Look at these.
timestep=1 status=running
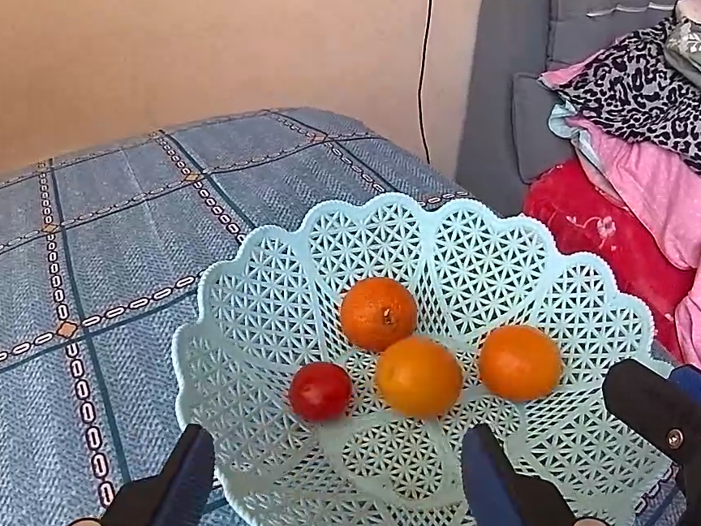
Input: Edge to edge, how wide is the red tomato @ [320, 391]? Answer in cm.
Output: about 2.9cm
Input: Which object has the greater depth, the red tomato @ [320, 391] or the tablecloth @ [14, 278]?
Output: the tablecloth
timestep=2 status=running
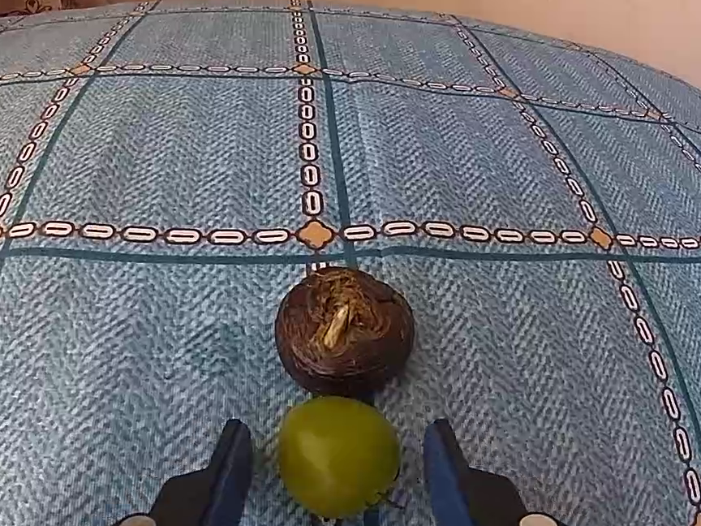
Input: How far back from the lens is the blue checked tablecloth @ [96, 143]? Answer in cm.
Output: about 19.0cm
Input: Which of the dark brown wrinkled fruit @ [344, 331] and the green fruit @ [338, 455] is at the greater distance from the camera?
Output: the dark brown wrinkled fruit
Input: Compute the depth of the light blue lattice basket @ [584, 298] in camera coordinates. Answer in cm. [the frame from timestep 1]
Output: about 24.1cm
